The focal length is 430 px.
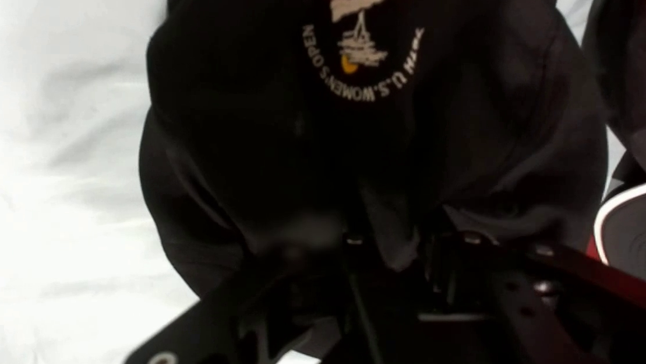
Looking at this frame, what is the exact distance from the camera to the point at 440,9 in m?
0.17

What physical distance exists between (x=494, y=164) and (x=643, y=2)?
0.10 m

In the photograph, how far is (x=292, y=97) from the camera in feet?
0.55

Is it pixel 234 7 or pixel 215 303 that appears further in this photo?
pixel 234 7

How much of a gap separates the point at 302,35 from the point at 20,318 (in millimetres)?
310

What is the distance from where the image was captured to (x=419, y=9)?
0.16 meters

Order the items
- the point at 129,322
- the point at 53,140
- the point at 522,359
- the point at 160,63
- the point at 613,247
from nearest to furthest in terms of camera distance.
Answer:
the point at 522,359
the point at 160,63
the point at 53,140
the point at 613,247
the point at 129,322

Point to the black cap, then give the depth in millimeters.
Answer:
[265,121], 164 millimeters

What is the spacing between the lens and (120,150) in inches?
9.86

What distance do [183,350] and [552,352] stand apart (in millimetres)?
69

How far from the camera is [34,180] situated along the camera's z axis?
0.26m

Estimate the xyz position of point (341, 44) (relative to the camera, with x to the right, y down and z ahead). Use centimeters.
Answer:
(0.7, -5.4, 16.7)

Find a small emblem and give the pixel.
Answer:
(366, 34)

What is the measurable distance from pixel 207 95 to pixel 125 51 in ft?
0.28

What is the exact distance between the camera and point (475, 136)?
167 millimetres

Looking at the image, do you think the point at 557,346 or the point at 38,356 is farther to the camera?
the point at 38,356

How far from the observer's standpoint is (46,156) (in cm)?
24.7

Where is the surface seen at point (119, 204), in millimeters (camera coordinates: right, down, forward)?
(-130, 14, 272)

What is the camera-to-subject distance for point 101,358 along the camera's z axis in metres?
0.35
